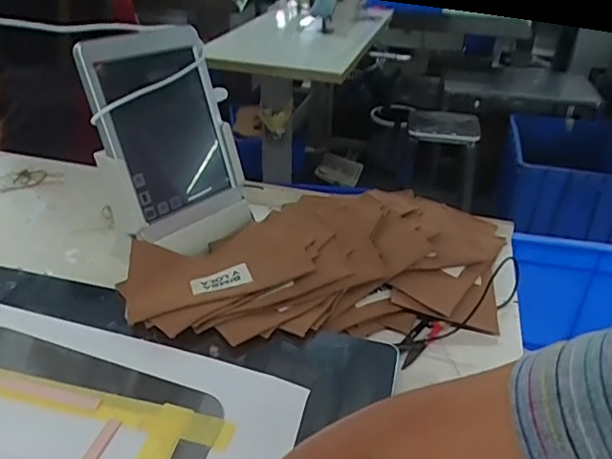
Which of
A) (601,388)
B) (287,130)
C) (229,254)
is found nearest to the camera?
(601,388)

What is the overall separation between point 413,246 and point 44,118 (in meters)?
0.986

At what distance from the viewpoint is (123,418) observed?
1.342 feet

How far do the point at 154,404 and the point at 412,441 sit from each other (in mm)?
227

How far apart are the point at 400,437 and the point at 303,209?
378mm

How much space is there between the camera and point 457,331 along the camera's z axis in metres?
0.525

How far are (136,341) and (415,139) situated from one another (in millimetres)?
1914

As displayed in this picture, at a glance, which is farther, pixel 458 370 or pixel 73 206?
pixel 73 206

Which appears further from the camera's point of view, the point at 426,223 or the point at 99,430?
the point at 426,223

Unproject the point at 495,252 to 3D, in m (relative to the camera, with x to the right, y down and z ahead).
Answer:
(0.217, 0.027, 0.617)

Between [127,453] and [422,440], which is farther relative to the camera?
[127,453]

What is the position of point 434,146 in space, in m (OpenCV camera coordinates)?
(0.534, -0.343, 2.241)

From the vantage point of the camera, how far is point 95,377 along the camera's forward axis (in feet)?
1.474

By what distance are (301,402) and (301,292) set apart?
11.7cm

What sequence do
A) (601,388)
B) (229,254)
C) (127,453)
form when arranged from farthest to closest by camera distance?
1. (229,254)
2. (127,453)
3. (601,388)

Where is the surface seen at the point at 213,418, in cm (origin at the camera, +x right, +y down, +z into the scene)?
(-7.1, 14.4, 41.3)

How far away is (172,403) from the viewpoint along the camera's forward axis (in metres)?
0.422

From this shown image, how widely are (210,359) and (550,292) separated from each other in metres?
0.537

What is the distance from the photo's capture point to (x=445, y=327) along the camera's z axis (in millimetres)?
530

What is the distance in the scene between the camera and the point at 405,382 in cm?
48.3

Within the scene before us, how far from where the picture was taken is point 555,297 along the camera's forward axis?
30.72 inches

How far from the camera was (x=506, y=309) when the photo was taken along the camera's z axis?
1.881 feet

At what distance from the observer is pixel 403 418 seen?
287 mm
